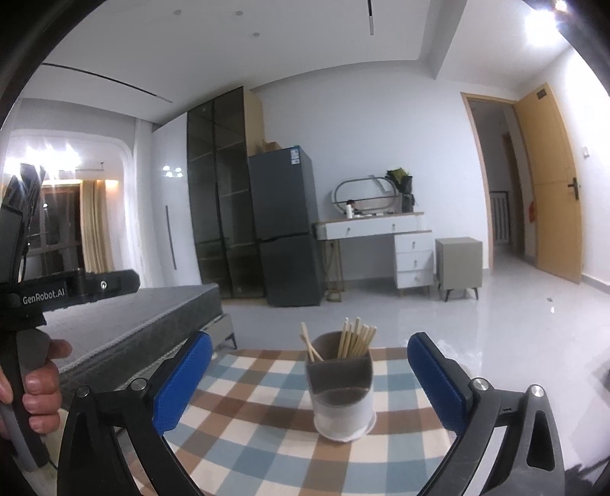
[request] Looking at this photo, would you say pixel (284, 358) is nearer to the camera than pixel (271, 138)? (Y/N)
[reply] Y.
[request] Looking at this photo, would you say the checked tablecloth at (259, 400) is nearer to the camera than pixel (195, 150)? (Y/N)
[reply] Y.
[request] Looking at this photo, would you say pixel (158, 275) is nearer to the camera than pixel (260, 162)? (Y/N)
[reply] N.
